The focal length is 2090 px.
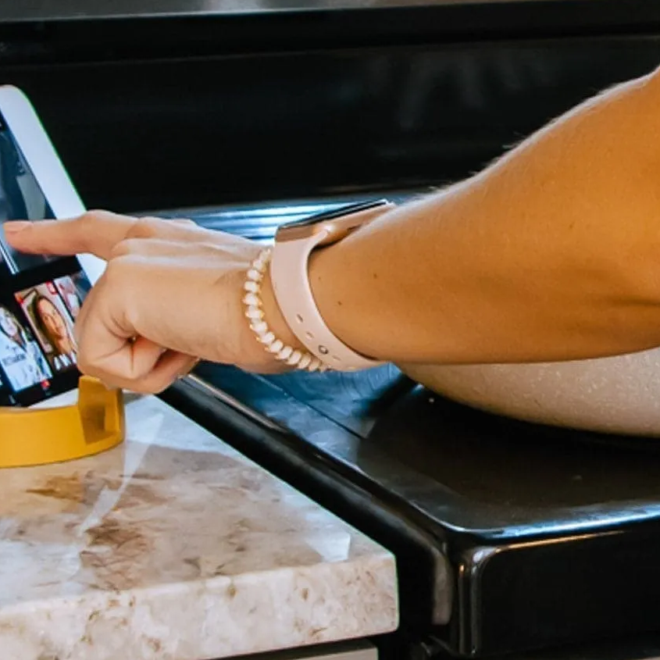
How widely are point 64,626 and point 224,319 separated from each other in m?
0.15

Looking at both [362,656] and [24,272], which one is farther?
[24,272]

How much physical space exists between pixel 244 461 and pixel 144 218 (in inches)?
7.2

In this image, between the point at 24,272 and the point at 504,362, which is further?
the point at 24,272

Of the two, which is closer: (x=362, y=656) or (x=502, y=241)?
(x=502, y=241)

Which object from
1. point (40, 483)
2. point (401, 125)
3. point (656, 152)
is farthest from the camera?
point (401, 125)

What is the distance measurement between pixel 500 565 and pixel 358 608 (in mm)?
59

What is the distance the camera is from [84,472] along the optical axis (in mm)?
939

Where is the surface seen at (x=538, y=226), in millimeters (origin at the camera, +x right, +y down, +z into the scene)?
(69, -34, 690)

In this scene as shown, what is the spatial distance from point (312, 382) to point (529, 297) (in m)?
0.33

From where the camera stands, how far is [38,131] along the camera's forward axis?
1098 mm

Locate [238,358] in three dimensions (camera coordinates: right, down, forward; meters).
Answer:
(-0.04, 0.01, 0.86)

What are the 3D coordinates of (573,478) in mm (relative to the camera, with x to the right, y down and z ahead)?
(104, 64, 890)

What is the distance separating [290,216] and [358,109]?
14 centimetres

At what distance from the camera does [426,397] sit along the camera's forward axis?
1005 millimetres

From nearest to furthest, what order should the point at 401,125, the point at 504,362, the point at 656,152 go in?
the point at 656,152 → the point at 504,362 → the point at 401,125

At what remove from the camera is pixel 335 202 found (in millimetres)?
1401

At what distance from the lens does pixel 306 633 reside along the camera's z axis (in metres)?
0.82

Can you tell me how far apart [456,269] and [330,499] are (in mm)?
203

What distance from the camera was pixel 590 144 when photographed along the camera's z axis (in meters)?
0.67

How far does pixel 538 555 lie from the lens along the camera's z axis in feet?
2.68

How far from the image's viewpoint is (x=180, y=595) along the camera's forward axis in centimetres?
80

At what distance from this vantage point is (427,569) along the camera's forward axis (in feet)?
2.71
